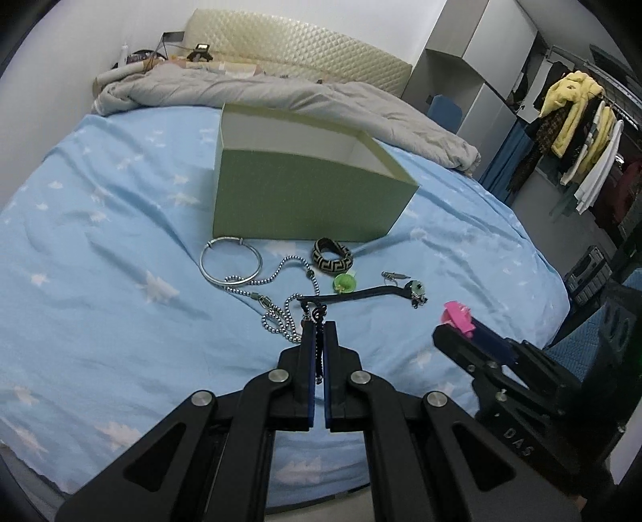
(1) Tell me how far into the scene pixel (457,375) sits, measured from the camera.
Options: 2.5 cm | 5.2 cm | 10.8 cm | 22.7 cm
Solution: 22.7 cm
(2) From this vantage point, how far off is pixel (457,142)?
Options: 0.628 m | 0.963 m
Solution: 0.963 m
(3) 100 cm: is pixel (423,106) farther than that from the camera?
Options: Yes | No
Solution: Yes
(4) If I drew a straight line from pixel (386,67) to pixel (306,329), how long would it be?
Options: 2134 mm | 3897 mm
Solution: 2134 mm
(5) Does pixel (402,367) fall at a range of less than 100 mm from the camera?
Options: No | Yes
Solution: No
